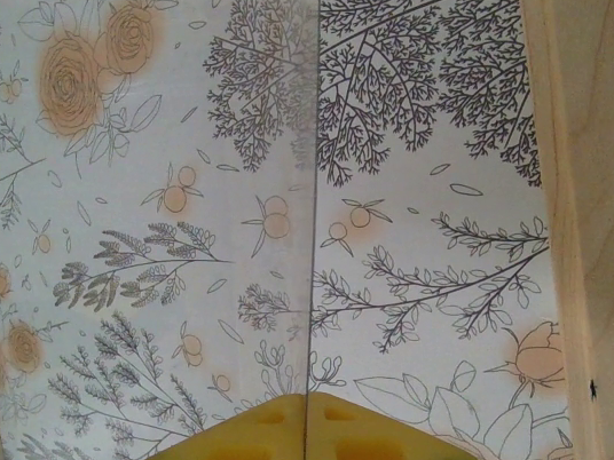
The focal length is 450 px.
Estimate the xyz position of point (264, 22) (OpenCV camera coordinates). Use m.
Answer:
(-0.015, -0.070, 0.153)

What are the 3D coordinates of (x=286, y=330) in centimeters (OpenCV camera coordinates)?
(-0.7, 3.6, 16.1)

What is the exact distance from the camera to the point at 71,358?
0.715 feet

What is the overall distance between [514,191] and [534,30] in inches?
1.63

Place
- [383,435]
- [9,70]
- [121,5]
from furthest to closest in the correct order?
[9,70], [121,5], [383,435]

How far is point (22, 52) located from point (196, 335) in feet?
0.518

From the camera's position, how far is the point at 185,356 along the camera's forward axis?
7.27 inches

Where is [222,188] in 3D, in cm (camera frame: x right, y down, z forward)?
(-3.1, -1.6, 16.7)

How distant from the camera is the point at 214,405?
0.181 m

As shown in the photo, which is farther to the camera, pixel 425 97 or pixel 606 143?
pixel 425 97

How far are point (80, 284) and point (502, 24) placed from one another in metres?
0.199

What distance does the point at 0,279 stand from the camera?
0.237 m

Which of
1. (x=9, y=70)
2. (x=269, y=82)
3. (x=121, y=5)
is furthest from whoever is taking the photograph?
(x=9, y=70)

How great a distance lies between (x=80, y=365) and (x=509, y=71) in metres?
0.220

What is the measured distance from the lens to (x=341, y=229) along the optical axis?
0.148 m

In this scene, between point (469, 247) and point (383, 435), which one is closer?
point (383, 435)

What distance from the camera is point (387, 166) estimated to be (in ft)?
0.457

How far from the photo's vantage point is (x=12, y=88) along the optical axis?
215mm

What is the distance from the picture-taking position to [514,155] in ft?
0.406

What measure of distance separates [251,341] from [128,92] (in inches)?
4.43

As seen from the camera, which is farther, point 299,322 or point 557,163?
point 299,322

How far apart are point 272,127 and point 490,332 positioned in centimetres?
9.6

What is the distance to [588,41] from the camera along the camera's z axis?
105 mm
